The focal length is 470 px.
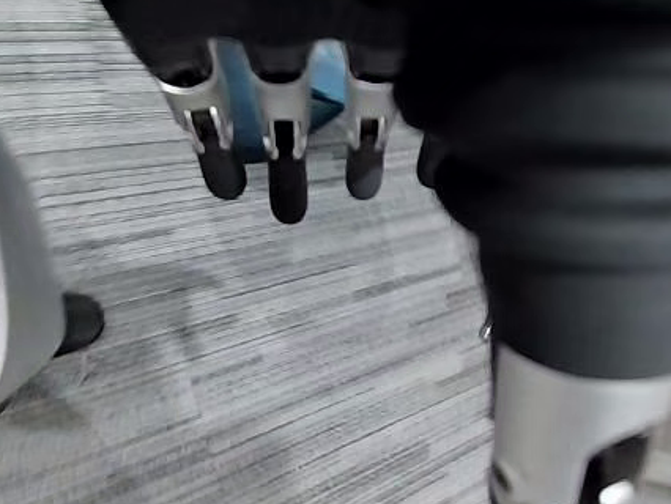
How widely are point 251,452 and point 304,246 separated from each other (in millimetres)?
278

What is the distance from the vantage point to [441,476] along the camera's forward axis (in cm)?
71.3

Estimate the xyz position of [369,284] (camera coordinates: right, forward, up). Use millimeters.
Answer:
(51, 699, -47)

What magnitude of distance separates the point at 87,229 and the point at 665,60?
0.573 metres

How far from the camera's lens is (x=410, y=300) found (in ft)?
2.404

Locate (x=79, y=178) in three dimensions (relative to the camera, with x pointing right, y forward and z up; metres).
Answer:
(-0.282, 0.536, 0.080)

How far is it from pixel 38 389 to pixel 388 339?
0.445m

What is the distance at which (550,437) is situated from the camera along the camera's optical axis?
0.068 m

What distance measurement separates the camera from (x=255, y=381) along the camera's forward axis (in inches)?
23.31

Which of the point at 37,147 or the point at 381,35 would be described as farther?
the point at 37,147

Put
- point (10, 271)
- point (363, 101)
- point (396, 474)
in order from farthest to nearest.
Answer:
point (396, 474) → point (10, 271) → point (363, 101)

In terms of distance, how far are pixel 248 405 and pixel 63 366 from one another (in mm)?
211

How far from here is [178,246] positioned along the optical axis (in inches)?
22.60

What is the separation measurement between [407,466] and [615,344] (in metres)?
0.702

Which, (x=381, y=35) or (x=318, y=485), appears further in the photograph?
(x=318, y=485)

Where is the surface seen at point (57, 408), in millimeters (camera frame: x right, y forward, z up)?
(-291, 485, -164)

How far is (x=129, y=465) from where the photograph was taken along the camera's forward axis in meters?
0.507

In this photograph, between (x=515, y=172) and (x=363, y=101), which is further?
(x=363, y=101)

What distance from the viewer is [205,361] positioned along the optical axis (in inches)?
22.28

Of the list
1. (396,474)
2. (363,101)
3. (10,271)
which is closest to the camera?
(363,101)

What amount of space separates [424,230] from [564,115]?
2.385ft

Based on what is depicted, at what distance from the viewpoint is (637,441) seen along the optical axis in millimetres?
64

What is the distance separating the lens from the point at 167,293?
1.831 ft
